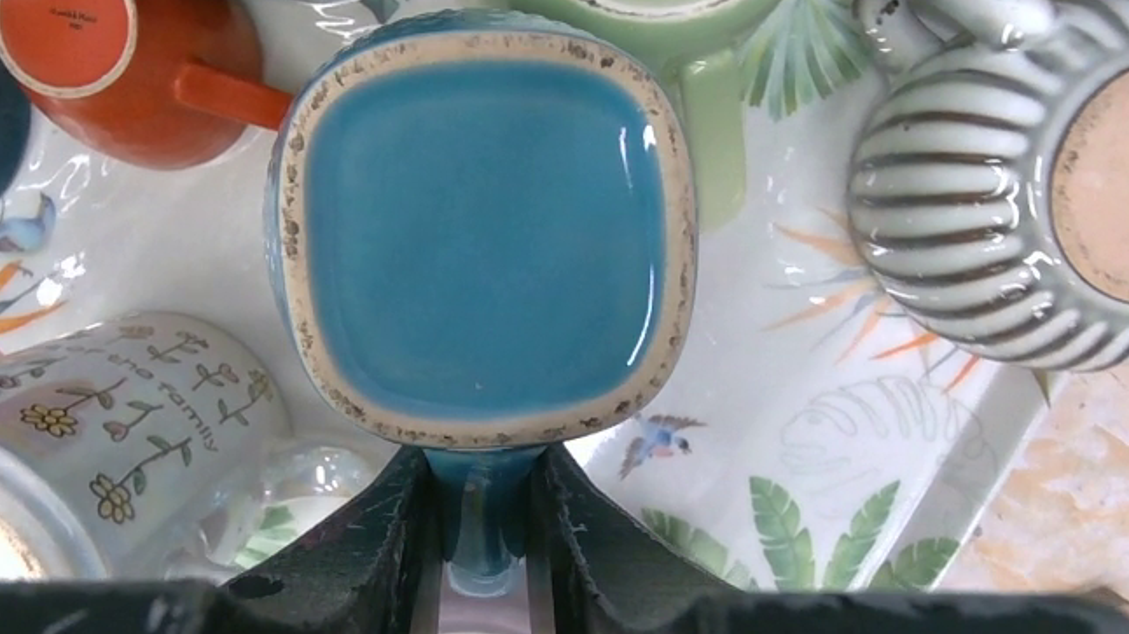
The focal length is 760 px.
I'd like to know which is nearer the camera: the blue mug at pixel (483, 205) or the small orange mug at pixel (123, 37).
A: the blue mug
B: the small orange mug
A
Is the breadth of the blue mug at pixel (483, 205) smaller than 8 cm?
A: Yes
B: No
A
